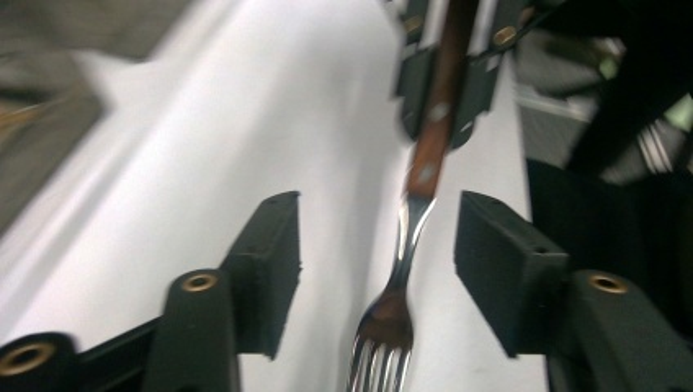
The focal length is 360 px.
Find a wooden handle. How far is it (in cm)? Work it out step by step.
Position in the image: (448, 71)
Edges: (430, 94), (456, 100)
Size in pixels = sqrt((456 - 430)^2 + (100 - 94)^2) = 27 px
True size ≈ 1.0 cm
Distance from the camera = focal length * true size / size in pixels = 360 * 1.0 / 27 = 13.3 cm
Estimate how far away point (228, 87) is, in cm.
23.8
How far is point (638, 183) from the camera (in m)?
0.325
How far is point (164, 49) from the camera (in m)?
0.252
